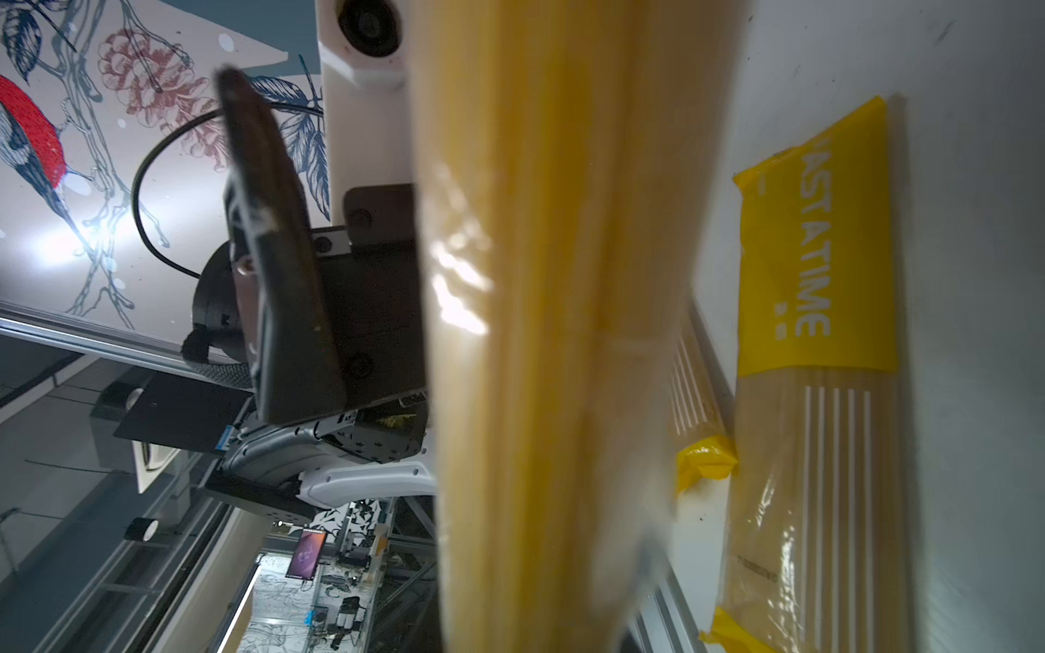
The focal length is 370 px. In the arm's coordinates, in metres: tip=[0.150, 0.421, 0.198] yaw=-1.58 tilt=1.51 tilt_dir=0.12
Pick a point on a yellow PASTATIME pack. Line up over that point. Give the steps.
Yellow PASTATIME pack: at (814, 216)
Where the gripper would land: (951, 639)
Gap right in the image ≈ 0.093 m (measured parallel to the ground, though from here the point appears left of the landing spot)
Gap up in the image ≈ 0.161 m
Image right, in the arm's axes = (cos(yaw), sin(yaw)) = (cos(-1.58), sin(-1.58)) = (-0.009, -1.000)
Image up, in the arm's axes = (-sin(yaw), cos(yaw)) = (1.000, -0.009)
Move = gap right × image right + gap up × image up = 0.093 × (-0.009, -1.000) + 0.161 × (1.000, -0.009) = (0.160, -0.094) m
Target = tip + move = (0.150, 0.421) + (0.160, -0.094) = (0.310, 0.327) m
Distance to move = √(0.160² + (-0.094)²) = 0.186 m
Lined up before the move (within 0.02 m)? 0.186 ≥ 0.02, so no
